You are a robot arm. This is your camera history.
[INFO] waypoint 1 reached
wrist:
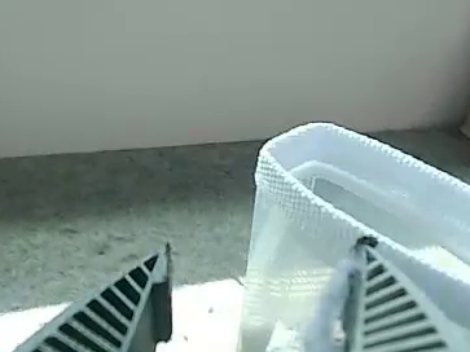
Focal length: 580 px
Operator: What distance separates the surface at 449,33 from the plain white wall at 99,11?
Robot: around 36.8 cm
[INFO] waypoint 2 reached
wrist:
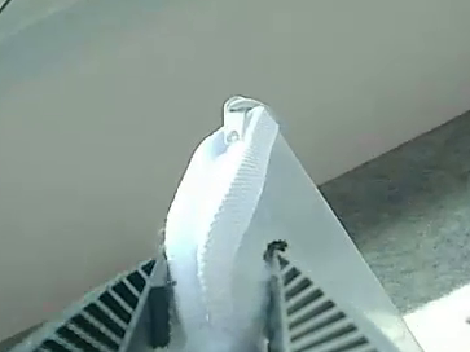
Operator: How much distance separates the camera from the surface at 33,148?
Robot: around 45.8 cm
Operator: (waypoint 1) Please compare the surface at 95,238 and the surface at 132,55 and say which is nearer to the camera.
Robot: the surface at 95,238
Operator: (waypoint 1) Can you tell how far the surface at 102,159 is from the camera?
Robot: around 52.3 cm
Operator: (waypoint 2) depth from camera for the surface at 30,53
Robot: around 42.8 cm
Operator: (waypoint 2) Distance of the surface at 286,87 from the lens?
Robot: around 50.2 cm
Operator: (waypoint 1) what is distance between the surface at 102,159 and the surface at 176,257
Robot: around 14.1 cm
